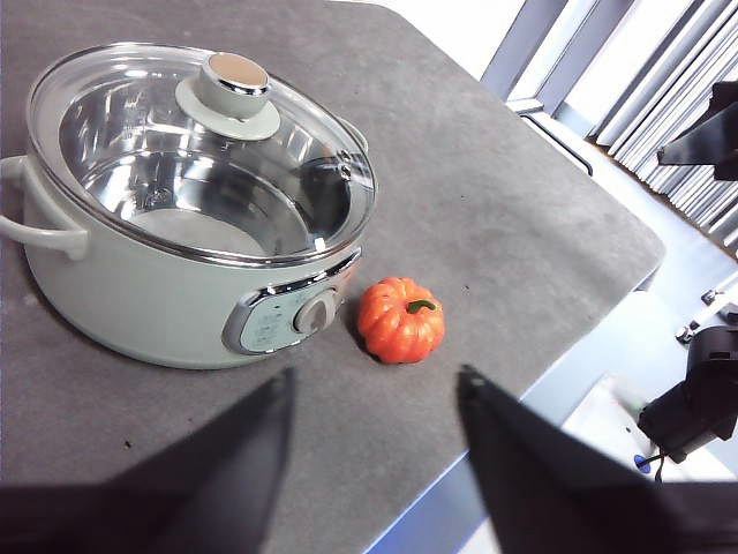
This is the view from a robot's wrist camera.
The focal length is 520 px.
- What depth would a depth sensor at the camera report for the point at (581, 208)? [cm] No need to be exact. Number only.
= 87
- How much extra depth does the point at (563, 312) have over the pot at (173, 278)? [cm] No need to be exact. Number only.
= 34
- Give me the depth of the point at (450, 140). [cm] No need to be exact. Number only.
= 85
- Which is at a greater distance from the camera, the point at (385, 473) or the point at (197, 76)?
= point at (385, 473)
